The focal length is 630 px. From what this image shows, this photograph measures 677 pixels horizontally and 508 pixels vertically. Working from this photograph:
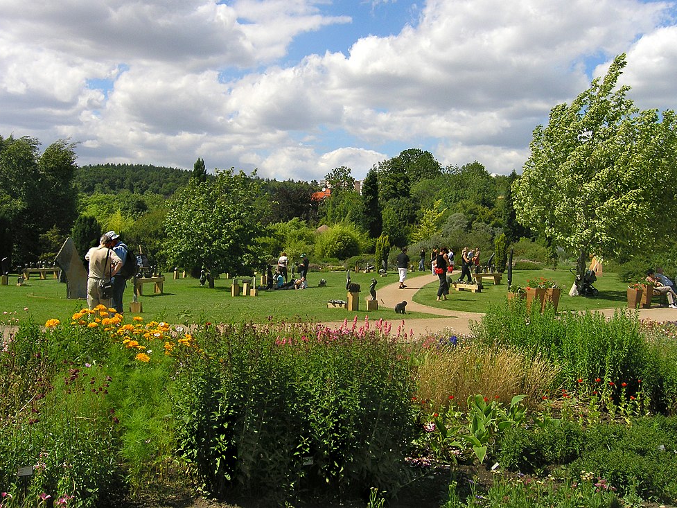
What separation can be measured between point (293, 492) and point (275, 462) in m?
0.27

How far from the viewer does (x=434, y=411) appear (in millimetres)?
5703

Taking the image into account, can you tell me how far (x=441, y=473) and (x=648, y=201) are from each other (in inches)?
691

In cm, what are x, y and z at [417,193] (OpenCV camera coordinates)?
(968, -747, 7704)

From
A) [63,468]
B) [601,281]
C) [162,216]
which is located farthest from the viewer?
[162,216]

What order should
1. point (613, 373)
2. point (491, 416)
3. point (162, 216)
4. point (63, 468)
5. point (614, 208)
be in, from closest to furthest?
point (63, 468)
point (491, 416)
point (613, 373)
point (614, 208)
point (162, 216)

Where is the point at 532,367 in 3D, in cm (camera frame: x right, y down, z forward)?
(201, 118, 649)

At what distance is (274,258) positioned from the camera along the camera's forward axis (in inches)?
1767

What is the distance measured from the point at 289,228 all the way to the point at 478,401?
148ft

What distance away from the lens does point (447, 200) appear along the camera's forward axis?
67892mm

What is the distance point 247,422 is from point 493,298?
17447 mm

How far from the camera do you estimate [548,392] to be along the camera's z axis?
21.6ft

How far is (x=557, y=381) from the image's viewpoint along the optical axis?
6783mm

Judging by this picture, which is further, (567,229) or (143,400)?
(567,229)

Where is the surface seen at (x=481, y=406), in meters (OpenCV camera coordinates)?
(1.23, 1.32, 5.43)

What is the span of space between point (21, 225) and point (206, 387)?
42.7 meters

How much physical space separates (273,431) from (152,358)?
6.10ft

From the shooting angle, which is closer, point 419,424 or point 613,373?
point 419,424

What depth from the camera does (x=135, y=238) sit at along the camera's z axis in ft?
148

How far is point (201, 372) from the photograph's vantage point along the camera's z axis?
3.91 m

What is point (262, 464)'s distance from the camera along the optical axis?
4016 mm

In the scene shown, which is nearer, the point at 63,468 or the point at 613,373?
the point at 63,468

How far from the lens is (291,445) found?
404cm
